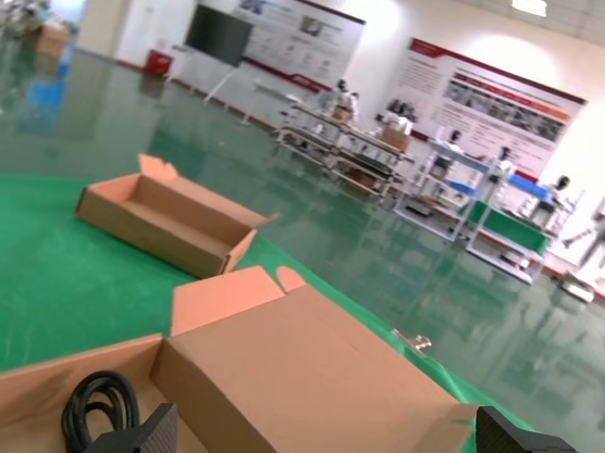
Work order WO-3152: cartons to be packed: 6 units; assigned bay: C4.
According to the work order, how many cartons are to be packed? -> The work order specifies that 6 units are to be packed.
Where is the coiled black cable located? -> In the nearest open cardboard box.
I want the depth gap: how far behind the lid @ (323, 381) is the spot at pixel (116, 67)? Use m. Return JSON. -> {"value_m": 5.79}
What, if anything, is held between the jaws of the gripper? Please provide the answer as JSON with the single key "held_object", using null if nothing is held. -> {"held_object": null}
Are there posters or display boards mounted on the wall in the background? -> Yes, there are.
